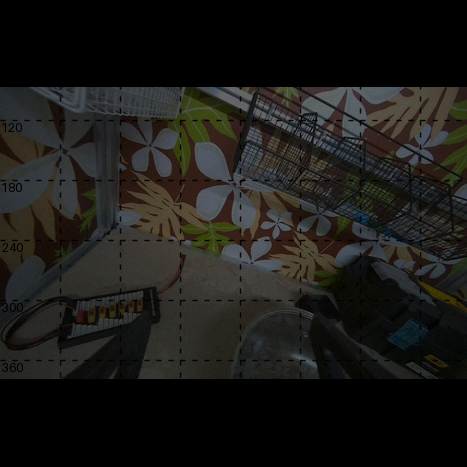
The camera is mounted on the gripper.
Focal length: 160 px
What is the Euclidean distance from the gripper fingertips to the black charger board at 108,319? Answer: Around 29.4 cm.
